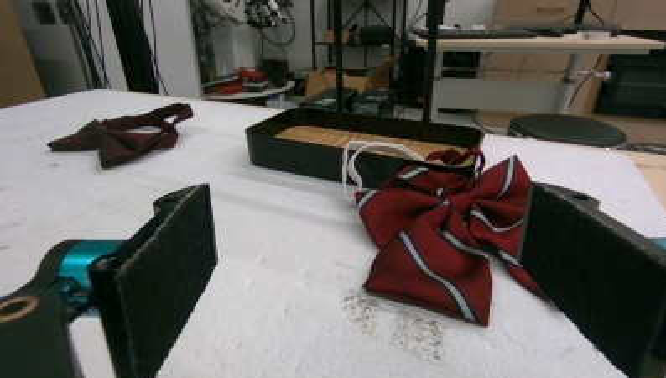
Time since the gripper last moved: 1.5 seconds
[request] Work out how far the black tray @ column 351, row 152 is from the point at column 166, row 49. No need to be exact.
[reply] 234 cm
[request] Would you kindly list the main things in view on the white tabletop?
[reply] Two bows and a black tray
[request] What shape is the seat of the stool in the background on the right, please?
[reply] Round
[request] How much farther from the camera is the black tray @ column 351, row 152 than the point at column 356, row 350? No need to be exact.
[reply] 12 cm
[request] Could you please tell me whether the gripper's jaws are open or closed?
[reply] Open
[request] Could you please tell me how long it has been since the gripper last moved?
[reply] 1.5 seconds
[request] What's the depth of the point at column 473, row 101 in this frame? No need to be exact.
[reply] 181 cm
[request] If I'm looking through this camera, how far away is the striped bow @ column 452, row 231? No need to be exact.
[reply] 22 cm
